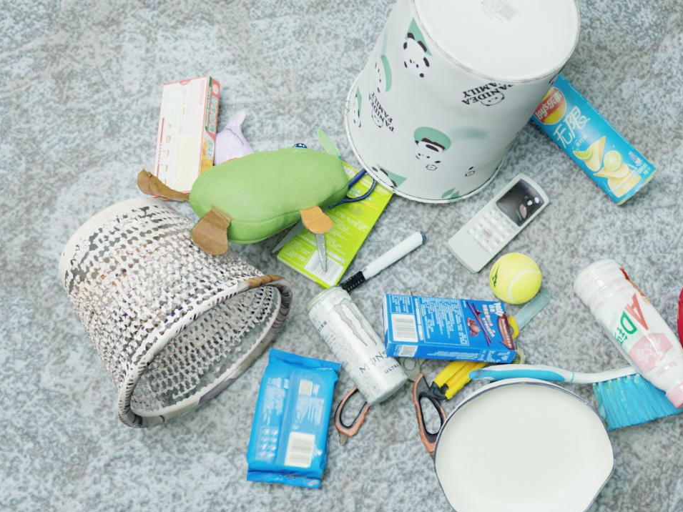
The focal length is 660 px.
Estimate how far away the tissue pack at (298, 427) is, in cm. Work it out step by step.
Edge pixels: (303, 356), (282, 483)
Actual span across the line of sight ≈ 15.6 cm
Apparent span = sqrt((303 - 282)^2 + (483 - 356)^2) = 129 px
Depth = focal length * actual span / apparent span = 660 * 15.6 / 129 = 79.8 cm
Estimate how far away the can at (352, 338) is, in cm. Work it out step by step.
Edge pixels: (319, 292), (392, 394)
Actual span across the line of sight ≈ 15.3 cm
Apparent span = sqrt((392 - 319)^2 + (394 - 292)^2) = 125 px
Depth = focal length * actual span / apparent span = 660 * 15.3 / 125 = 80.8 cm
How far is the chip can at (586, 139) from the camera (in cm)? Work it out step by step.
Edge pixels: (545, 95), (640, 190)
Actual span across the line of sight ≈ 18.0 cm
Apparent span = sqrt((640 - 545)^2 + (190 - 95)^2) = 134 px
Depth = focal length * actual span / apparent span = 660 * 18.0 / 134 = 88.7 cm
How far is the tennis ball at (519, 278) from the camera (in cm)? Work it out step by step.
Edge pixels: (489, 278), (541, 278)
Actual span across the line of sight ≈ 6.7 cm
Apparent span = 541 - 489 = 52 px
Depth = focal length * actual span / apparent span = 660 * 6.7 / 52 = 85.0 cm
